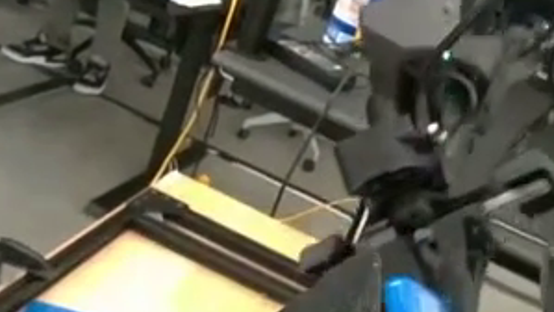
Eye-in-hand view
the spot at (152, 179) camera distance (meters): 2.50
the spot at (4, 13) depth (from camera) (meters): 3.60
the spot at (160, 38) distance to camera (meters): 3.50
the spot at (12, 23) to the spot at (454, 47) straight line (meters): 3.51
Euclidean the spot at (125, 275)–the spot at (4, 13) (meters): 3.26
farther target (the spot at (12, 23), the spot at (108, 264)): spot at (12, 23)
